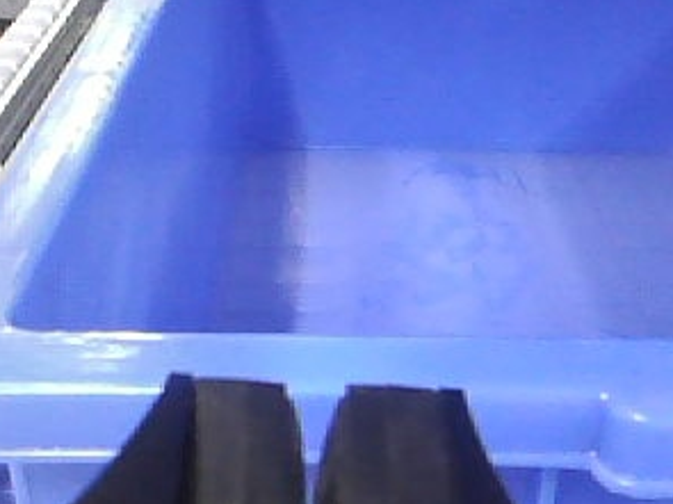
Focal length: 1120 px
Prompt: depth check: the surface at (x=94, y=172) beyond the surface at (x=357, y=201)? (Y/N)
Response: N

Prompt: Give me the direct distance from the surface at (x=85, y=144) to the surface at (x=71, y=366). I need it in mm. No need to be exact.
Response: about 95mm

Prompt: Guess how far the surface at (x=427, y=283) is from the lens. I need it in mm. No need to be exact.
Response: about 532mm

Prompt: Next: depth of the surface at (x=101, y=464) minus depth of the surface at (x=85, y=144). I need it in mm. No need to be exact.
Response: about -70mm

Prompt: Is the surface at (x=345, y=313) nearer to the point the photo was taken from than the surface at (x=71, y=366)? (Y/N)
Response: N

